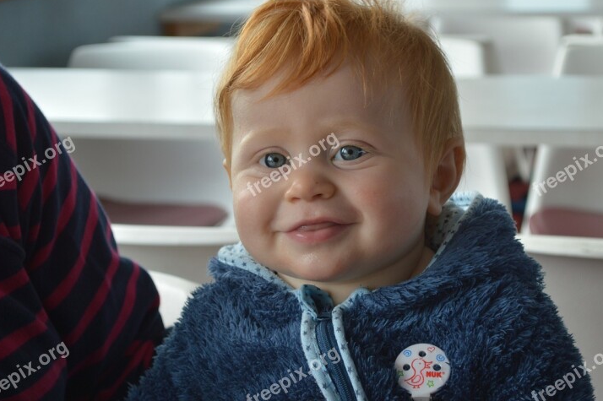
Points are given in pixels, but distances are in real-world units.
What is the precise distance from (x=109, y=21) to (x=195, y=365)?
3393 millimetres

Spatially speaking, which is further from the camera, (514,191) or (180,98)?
(514,191)

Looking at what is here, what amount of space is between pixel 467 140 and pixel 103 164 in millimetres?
1228

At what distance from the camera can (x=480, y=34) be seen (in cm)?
387

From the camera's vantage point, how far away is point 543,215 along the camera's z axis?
91.3 inches

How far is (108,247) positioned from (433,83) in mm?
379

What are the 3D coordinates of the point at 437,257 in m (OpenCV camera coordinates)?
(0.14, 0.06, 0.95)

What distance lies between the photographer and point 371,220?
876mm

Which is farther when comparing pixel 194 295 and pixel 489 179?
pixel 489 179

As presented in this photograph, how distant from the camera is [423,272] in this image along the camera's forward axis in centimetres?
92

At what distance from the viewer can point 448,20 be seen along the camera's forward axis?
3.87 meters

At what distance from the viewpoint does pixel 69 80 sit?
8.18 ft

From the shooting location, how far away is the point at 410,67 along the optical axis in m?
0.92

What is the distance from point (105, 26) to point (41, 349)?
3.41 m

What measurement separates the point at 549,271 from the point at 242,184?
437 mm

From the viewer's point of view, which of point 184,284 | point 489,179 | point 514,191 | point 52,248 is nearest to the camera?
point 52,248

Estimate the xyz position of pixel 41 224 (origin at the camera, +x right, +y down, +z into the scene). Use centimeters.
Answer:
(-24, 2, 88)

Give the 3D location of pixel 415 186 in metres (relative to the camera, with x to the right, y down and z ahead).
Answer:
(0.11, -0.01, 0.91)

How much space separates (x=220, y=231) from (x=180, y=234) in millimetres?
56

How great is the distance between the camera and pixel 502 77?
7.62 feet

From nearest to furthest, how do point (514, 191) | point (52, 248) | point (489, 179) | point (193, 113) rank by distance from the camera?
point (52, 248) → point (193, 113) → point (489, 179) → point (514, 191)

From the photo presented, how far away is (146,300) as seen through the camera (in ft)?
3.37

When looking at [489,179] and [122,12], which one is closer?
[489,179]
